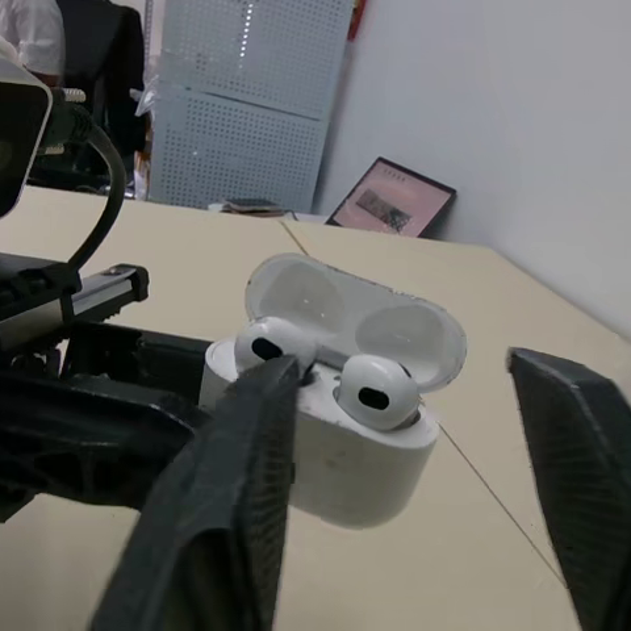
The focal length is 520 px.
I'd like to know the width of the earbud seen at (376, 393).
16 mm.
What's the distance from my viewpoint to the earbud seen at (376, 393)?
105 mm.
